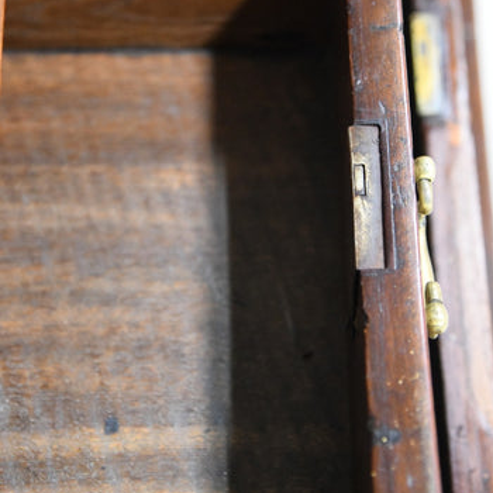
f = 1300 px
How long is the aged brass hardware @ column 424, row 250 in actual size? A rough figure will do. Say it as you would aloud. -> Three inches
